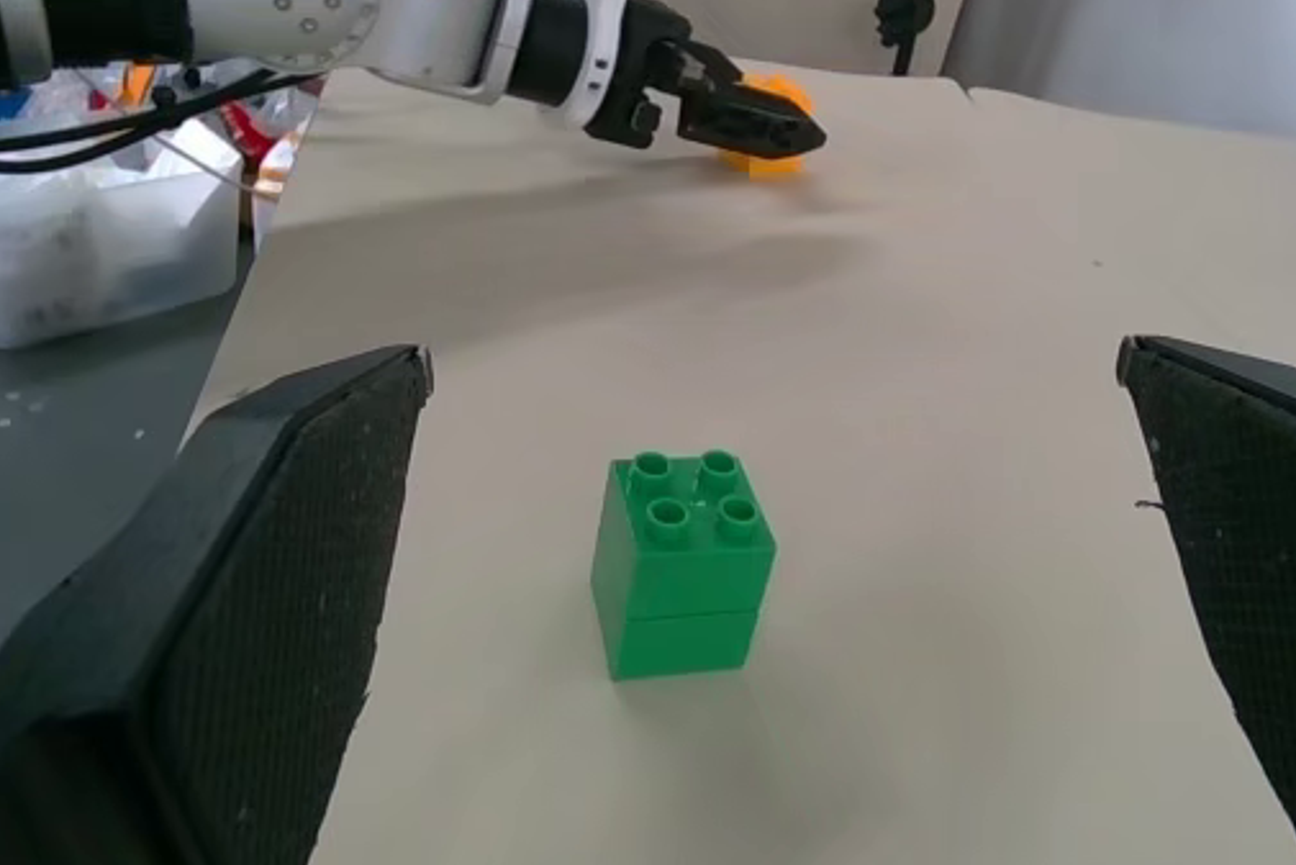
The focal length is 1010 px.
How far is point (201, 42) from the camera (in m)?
0.337
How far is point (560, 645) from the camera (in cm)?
23.6
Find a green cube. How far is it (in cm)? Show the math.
Position in the image: (686, 565)
Edges: (680, 459), (687, 674)
Size in pixels = sqrt((687 - 680)^2 + (674 - 459)^2) = 215 px
Physical size ≈ 5.0 cm
Distance from the camera = focal length * physical size / size in pixels = 1010 * 5.0 / 215 = 23.5 cm
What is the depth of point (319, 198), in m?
0.390
